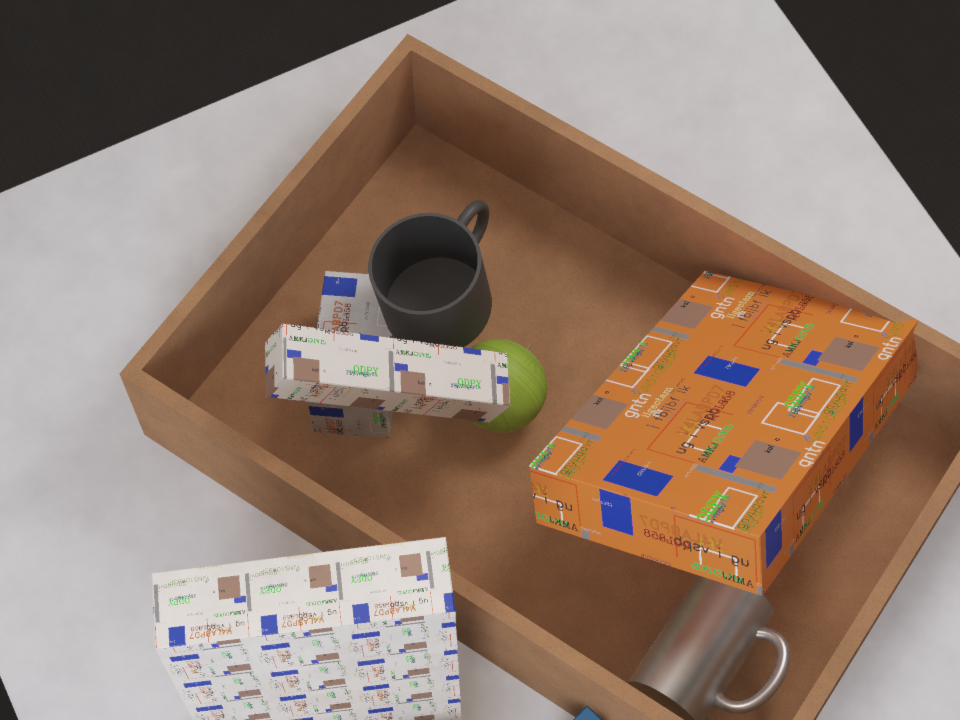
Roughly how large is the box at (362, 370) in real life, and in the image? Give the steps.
Real span ≈ 19.6 cm
Edge pixels: (265, 359), (508, 387)
Span in pixels = √((508 − 265)² + (387 − 359)²) = 245 px
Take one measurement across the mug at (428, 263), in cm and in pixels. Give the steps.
Real span ≈ 10.5 cm
Edge pixels: (427, 213), (431, 342)
Span in pixels = √((431 − 427)² + (342 − 213)²) = 129 px
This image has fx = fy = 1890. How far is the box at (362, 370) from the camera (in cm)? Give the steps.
Distance = focal length × real span ÷ span in pixels = 1890 × 19.6 ÷ 245 = 151.2 cm
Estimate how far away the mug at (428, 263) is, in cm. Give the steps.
Distance = focal length × real span ÷ span in pixels = 1890 × 10.5 ÷ 129 = 153.8 cm
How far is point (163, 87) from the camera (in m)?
2.735
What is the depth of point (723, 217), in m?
1.574
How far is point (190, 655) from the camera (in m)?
1.255
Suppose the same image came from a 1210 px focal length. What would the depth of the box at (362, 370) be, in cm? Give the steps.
Distance = focal length × real span ÷ span in pixels = 1210 × 19.6 ÷ 245 = 96.8 cm
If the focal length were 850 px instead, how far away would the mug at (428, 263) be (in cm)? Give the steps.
Distance = focal length × real span ÷ span in pixels = 850 × 10.5 ÷ 129 = 69.2 cm
